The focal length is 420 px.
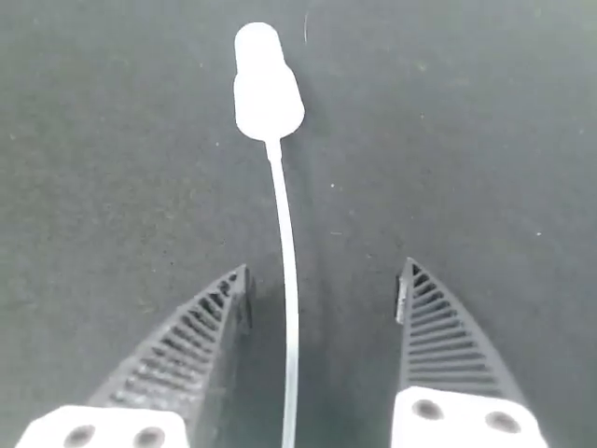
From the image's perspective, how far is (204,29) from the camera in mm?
195

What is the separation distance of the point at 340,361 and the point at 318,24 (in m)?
0.149

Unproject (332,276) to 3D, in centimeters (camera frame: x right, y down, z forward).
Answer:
(1.4, 2.0, 14.8)

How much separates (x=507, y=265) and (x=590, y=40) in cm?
12.6

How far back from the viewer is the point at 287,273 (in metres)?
0.149

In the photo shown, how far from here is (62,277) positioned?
0.485ft

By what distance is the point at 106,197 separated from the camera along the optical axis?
0.525 ft

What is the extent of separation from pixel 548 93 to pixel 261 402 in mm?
172

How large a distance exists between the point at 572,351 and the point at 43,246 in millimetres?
185

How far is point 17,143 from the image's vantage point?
169 mm

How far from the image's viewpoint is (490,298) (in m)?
0.147

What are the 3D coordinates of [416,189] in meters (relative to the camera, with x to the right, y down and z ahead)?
(0.048, -0.012, 0.164)

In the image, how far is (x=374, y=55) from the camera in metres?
0.191

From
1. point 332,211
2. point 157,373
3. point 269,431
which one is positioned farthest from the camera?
point 332,211

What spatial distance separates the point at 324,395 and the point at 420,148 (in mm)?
101

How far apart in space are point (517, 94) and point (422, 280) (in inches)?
4.46

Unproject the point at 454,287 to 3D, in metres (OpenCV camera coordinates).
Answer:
(0.057, 0.024, 0.149)

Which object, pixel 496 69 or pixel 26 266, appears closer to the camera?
pixel 26 266

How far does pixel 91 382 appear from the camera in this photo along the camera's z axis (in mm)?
135

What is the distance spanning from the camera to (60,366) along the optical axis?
0.448 ft

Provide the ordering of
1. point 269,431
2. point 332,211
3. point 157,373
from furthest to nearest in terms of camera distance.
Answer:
point 332,211 > point 269,431 > point 157,373

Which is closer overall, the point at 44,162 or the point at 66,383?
the point at 66,383

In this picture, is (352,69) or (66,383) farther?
(352,69)
